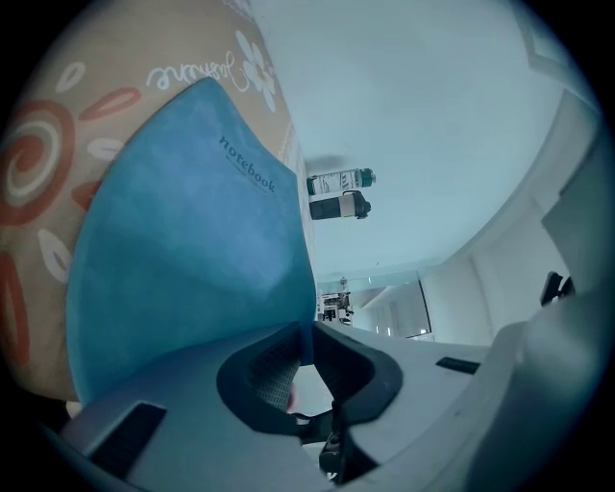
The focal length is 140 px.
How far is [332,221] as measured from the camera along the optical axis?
86.4 cm

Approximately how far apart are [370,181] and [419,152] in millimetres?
299

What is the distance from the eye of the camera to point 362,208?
47.5cm

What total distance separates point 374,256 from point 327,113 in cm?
118.5

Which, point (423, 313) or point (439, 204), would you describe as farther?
point (423, 313)

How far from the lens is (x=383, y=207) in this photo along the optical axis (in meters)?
0.766

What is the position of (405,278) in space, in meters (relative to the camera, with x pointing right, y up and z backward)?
(1.504, -0.517, -1.939)

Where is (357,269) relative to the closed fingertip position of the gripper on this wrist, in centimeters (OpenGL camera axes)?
(53.9, -22.0, -140.6)

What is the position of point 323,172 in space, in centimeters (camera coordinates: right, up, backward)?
(6.7, 31.4, -58.8)

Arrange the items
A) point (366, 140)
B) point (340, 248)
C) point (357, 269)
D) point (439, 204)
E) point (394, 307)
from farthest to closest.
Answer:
point (394, 307)
point (357, 269)
point (340, 248)
point (439, 204)
point (366, 140)

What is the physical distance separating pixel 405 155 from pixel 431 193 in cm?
34.5

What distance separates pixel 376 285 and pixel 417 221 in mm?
1452

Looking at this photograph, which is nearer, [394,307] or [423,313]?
[423,313]

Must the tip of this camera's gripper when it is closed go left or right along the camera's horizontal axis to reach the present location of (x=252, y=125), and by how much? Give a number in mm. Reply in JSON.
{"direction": "left", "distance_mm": 82}

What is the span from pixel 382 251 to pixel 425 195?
636 millimetres

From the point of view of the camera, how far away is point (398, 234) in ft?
3.289

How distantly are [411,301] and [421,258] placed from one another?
4.687 feet

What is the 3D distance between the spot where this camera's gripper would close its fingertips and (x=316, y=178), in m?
0.503

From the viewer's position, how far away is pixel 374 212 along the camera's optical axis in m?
0.807

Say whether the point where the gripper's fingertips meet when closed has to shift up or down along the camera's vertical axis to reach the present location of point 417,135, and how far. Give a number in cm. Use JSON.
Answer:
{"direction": "up", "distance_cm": 49.1}

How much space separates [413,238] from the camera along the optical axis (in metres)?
1.053

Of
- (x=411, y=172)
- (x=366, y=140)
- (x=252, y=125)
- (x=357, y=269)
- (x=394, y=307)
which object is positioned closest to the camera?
(x=252, y=125)

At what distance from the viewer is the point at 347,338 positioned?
0.072 metres

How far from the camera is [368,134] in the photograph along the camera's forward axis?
0.439 metres

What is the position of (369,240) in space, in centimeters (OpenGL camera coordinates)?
(47.3, 3.0, -105.9)

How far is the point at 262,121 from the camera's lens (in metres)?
0.185

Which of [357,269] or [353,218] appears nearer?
[353,218]
